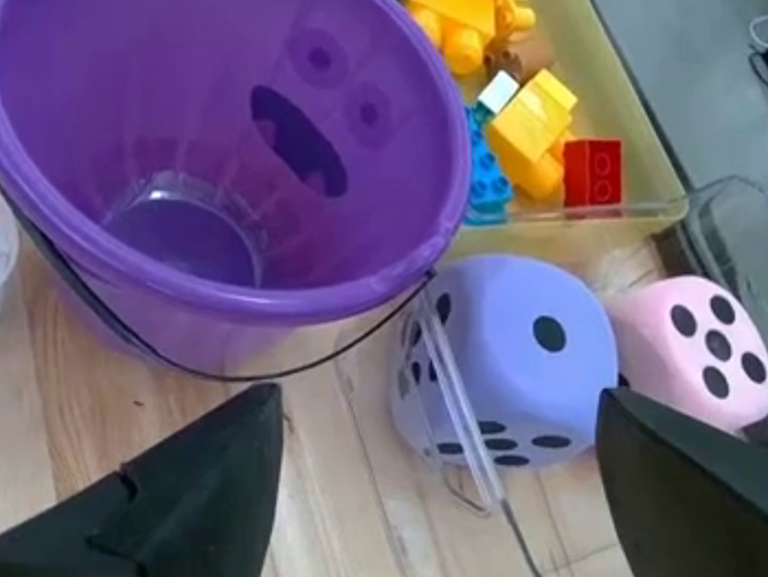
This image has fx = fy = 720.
### camera frame (x right, y down, z forward): where is the purple die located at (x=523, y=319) relative to the fingertip point, in cm?
[5.3, -0.7, 19.9]

### What are the components, in cm, of the vector that starts at the fingertips and ends at the purple cup? Use camera axes x right, y down, z forward.
[-8.4, -10.5, 22.2]

